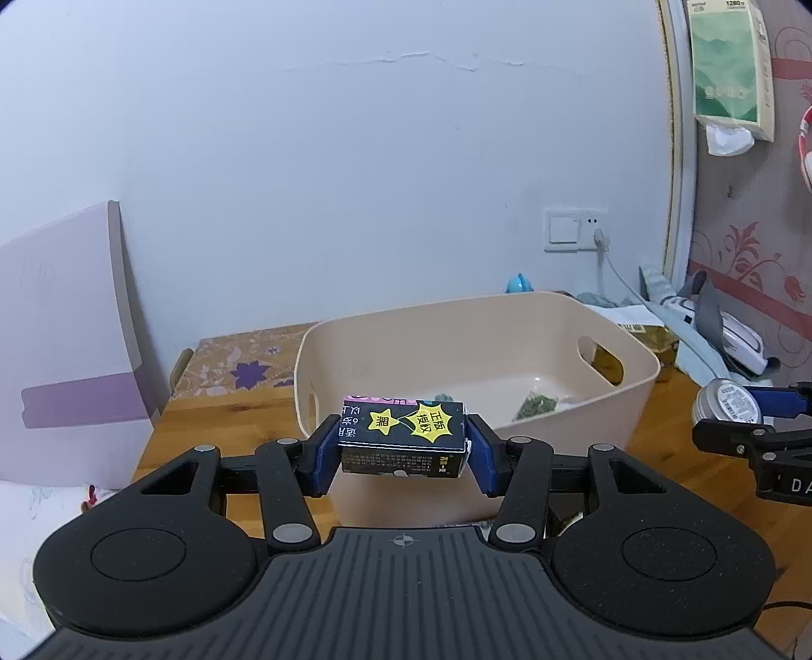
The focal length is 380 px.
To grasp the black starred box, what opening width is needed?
3.0 cm

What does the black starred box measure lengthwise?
4.7 cm

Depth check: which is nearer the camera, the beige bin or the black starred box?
The black starred box

